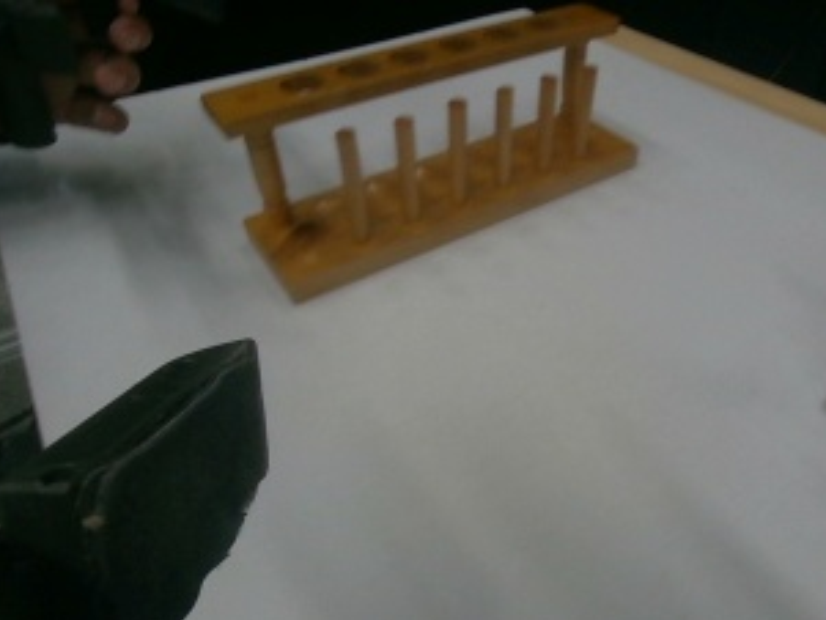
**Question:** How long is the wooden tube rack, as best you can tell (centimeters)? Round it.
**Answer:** roughly 19 centimetres

